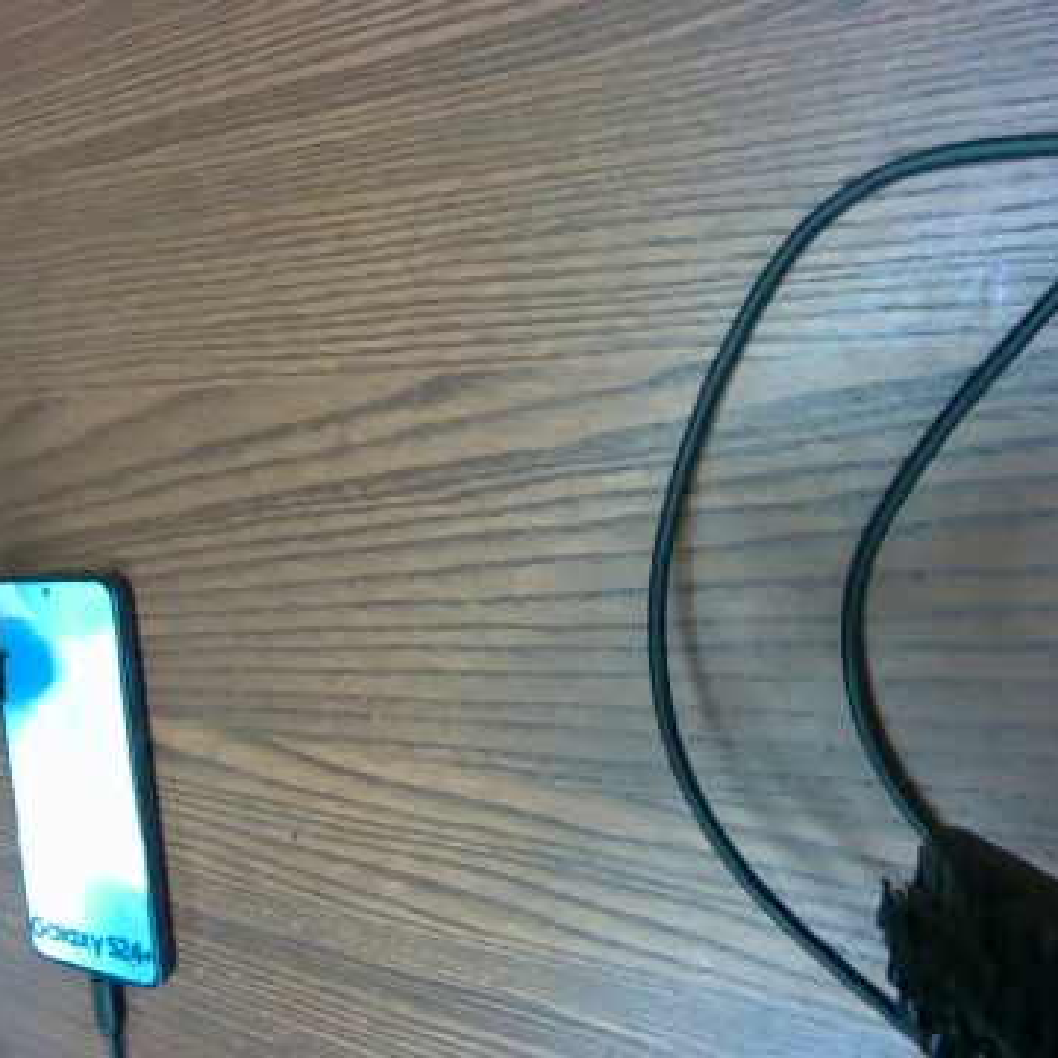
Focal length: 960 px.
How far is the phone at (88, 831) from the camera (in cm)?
37.4
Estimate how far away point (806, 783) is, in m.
0.244
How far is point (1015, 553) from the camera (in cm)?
21.7
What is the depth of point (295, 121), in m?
0.297
